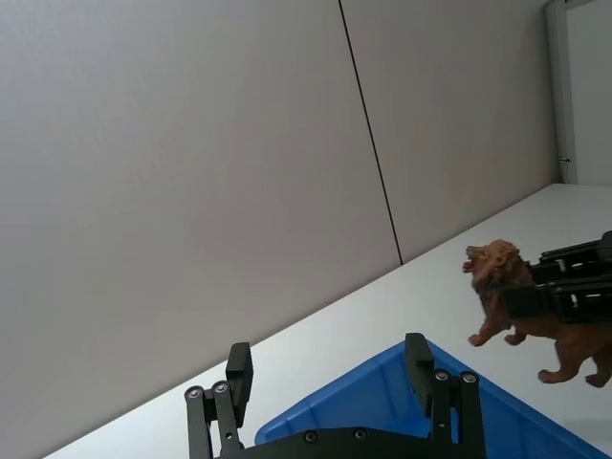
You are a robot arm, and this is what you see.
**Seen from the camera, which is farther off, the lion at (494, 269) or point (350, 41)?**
Point (350, 41).

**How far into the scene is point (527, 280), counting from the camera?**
Approximately 22.4 centimeters.

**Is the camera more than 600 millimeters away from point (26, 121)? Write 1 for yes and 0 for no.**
0

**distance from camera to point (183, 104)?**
Approximately 46.9 centimeters.

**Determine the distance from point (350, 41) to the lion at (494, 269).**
Approximately 44.3 centimeters.

